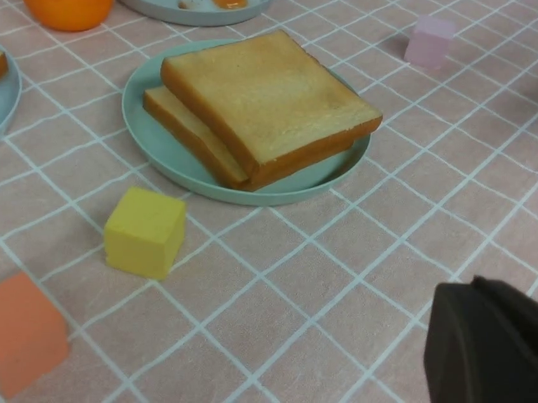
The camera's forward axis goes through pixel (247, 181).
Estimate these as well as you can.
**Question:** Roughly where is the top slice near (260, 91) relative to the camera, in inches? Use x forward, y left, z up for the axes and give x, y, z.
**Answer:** (17.6, -0.3, 2.8)

